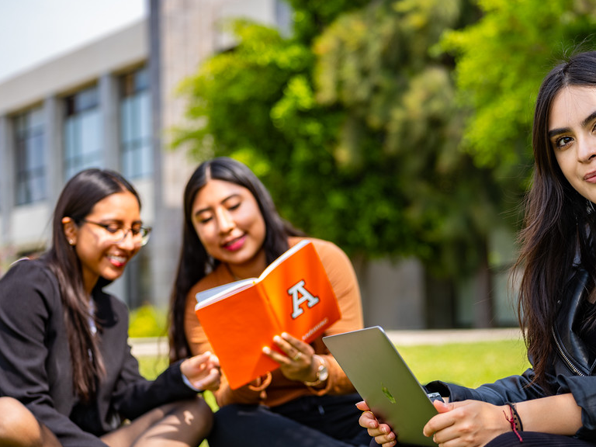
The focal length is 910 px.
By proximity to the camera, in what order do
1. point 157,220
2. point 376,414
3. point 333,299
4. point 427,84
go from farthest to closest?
point 157,220, point 427,84, point 333,299, point 376,414

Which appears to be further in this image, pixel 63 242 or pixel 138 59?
pixel 138 59

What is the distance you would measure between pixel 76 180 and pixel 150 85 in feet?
78.6

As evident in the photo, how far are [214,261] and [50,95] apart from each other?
29770 mm

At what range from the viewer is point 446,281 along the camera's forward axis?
23056 mm

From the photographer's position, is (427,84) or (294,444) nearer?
(294,444)

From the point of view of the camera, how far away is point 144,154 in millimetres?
28782

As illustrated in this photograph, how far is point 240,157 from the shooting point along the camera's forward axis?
19541 mm

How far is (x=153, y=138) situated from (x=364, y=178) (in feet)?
29.6

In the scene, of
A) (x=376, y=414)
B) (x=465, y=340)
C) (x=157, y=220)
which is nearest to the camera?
(x=376, y=414)

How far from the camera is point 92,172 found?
4009mm

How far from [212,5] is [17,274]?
79.8 ft

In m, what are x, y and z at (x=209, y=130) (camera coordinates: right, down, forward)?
(-2.05, -2.13, 21.42)

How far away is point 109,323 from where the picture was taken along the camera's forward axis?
4134mm

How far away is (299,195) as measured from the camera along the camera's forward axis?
20.1 m

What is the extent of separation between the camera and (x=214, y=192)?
4139 mm

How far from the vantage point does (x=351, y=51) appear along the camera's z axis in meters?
18.3

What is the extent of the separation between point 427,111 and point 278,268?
14.2 m

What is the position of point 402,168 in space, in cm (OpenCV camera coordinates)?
(213, -113, 1865)

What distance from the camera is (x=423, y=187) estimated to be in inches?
719

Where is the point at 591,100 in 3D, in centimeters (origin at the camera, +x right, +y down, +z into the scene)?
(79, -33, 243)

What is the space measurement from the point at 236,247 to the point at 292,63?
1595 centimetres

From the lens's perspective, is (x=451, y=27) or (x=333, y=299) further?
(x=451, y=27)
